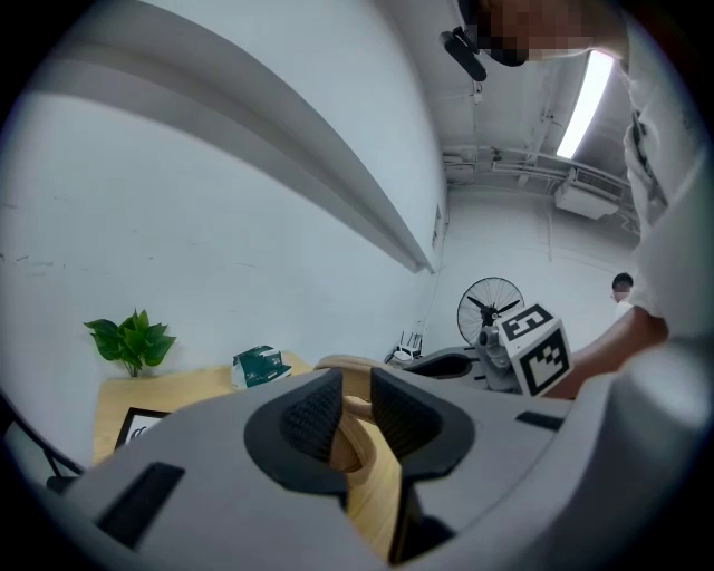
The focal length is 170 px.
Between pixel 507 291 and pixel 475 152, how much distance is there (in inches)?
77.16

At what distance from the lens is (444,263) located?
2.665 meters

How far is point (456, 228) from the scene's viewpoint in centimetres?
264.3

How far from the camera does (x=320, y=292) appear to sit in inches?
29.41

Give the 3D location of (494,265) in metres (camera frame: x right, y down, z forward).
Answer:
(2.210, -0.320, 2.271)

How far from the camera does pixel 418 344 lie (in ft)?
7.384

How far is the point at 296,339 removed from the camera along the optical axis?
2.205 feet

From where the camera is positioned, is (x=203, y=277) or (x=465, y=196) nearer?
(x=203, y=277)

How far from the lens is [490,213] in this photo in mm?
2372

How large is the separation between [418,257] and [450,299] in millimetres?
1171

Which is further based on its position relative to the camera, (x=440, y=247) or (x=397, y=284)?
(x=440, y=247)

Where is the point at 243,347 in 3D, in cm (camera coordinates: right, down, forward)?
(-37.4, 20.3, 47.5)

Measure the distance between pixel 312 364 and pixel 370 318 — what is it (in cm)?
58.6

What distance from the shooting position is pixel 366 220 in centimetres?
94.4

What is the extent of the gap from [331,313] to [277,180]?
24.94 inches

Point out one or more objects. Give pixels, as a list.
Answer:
- lid (347, 437)

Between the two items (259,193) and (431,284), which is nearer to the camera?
(259,193)

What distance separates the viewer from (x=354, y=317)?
1045 millimetres
